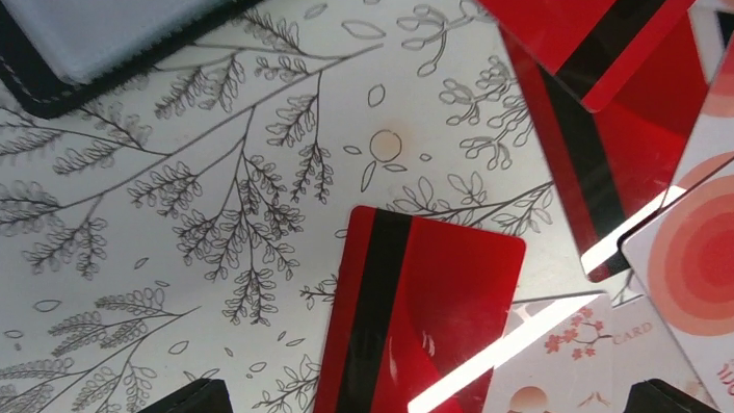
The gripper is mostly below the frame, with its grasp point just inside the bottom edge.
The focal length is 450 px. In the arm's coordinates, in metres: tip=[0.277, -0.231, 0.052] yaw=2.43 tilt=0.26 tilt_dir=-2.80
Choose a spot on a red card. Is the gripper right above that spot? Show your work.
Red card: pixel (428, 273)
Where the gripper would land: (412, 322)
Error right in the picture ≈ 0.005 m
Error up in the picture ≈ 0.015 m
Picture right, in the arm's axes = (cos(yaw), sin(yaw)) = (cos(2.43), sin(2.43)) = (-0.757, 0.653)
Picture up, in the arm's axes = (-sin(yaw), cos(yaw)) = (-0.653, -0.757)
Move = error right × picture right + error up × picture up = 0.005 × (-0.757, 0.653) + 0.015 × (-0.653, -0.757) = (-0.014, -0.008) m
Target = tip + move = (0.277, -0.231) + (-0.014, -0.008) = (0.263, -0.239) m
Length of the move = √((-0.014)² + (-0.008)²) = 0.016 m
Lined up (within 0.02 m)? 0.016 < 0.02, so yes
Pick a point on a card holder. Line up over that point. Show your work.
Card holder: pixel (49, 97)
Where the gripper would land: (412, 322)
Error right in the picture ≈ -0.090 m
Error up in the picture ≈ 0.068 m
Picture right, in the arm's axes = (cos(yaw), sin(yaw)) = (cos(2.43), sin(2.43)) = (-0.757, 0.653)
Picture up, in the arm's axes = (-sin(yaw), cos(yaw)) = (-0.653, -0.757)
Move = error right × picture right + error up × picture up = -0.090 × (-0.757, 0.653) + 0.068 × (-0.653, -0.757) = (0.024, -0.110) m
Target = tip + move = (0.277, -0.231) + (0.024, -0.110) = (0.301, -0.341) m
Length of the move = √(0.024² + (-0.110)²) = 0.113 m
Already lined up (within 0.02 m)? 0.113 ≥ 0.02, so no
